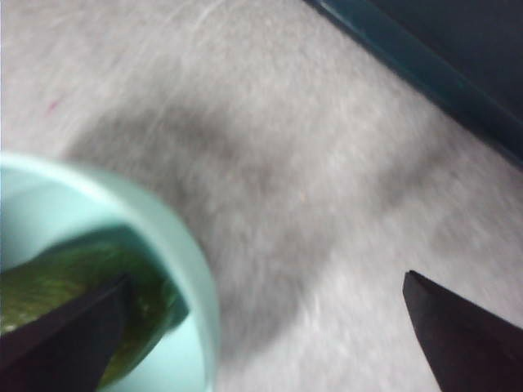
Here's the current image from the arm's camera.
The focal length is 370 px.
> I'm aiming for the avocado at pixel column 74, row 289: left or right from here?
Should be left.
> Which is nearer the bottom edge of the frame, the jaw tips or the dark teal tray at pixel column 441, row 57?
The jaw tips are closer to the bottom edge than the dark teal tray at pixel column 441, row 57.
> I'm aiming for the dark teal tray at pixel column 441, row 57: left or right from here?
Should be right.
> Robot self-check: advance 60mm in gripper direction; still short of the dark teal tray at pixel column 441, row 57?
no
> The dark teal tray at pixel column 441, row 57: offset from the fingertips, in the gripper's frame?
You'd move 58mm to the right, 70mm up and 31mm forward.
